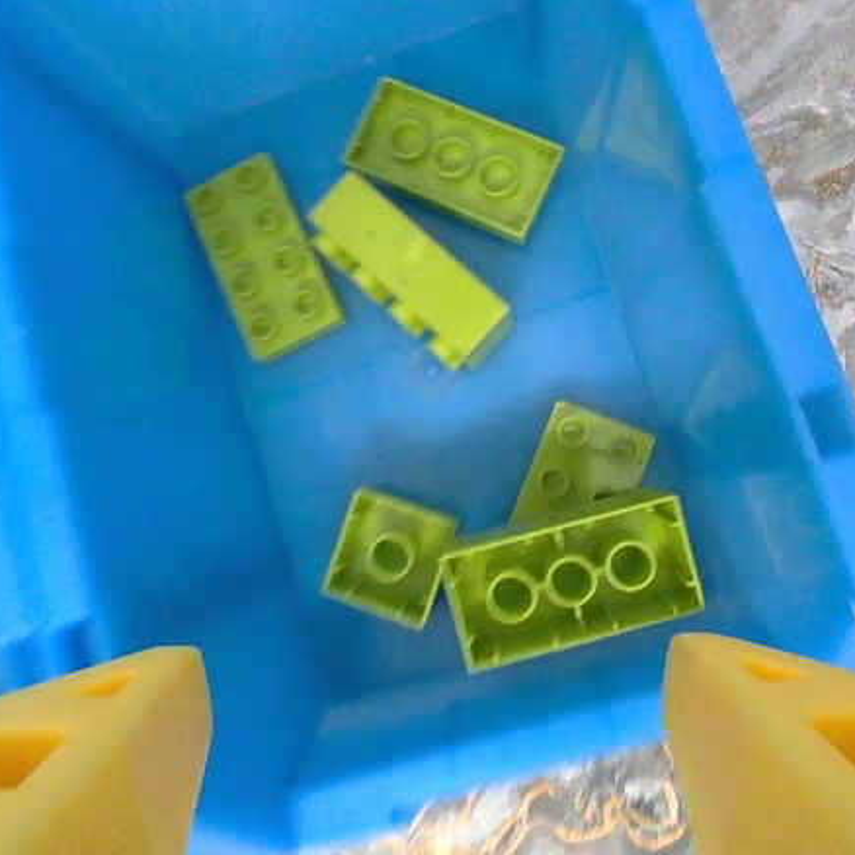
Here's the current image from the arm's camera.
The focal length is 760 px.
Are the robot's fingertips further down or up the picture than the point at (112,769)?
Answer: Up.
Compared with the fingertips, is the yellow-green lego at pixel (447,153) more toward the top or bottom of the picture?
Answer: Top.
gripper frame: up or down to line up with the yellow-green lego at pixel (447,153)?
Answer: Up.
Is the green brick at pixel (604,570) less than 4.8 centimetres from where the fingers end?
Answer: No.
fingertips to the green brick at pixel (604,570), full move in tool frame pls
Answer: Right: 4.5 centimetres, down: 5.5 centimetres and forward: 8.9 centimetres.
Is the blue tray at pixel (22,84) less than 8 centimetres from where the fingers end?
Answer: No.
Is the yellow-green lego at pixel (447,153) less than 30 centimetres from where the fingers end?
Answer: Yes.
